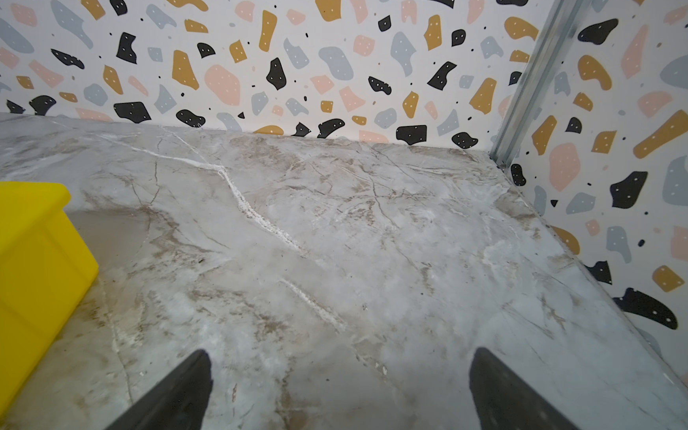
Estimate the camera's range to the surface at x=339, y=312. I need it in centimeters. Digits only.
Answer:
21.4
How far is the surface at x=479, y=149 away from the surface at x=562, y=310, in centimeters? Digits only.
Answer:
33.7
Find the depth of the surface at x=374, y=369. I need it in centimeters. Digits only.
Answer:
18.5
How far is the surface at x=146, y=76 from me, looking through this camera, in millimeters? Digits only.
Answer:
427
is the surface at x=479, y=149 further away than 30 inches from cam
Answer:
No.
